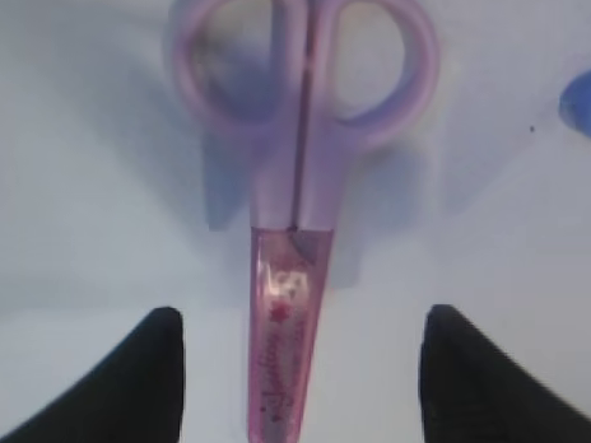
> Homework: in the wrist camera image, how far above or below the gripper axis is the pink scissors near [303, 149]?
up 1.4 inches
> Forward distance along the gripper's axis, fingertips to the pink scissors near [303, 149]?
about 1.2 inches
